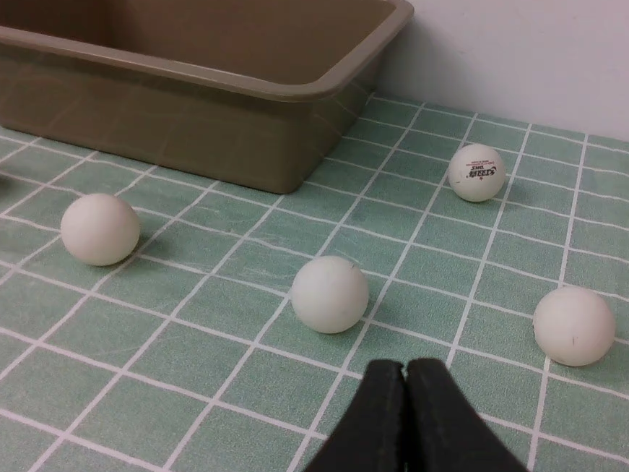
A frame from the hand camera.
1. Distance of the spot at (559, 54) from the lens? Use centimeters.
53 centimetres
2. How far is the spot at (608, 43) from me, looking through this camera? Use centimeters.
51 centimetres
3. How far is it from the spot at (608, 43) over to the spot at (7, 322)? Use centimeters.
47 centimetres
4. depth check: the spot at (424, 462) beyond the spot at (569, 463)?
nope
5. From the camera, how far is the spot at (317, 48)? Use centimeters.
58 centimetres
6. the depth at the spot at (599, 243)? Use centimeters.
42 centimetres
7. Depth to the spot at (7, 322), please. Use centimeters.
35 centimetres
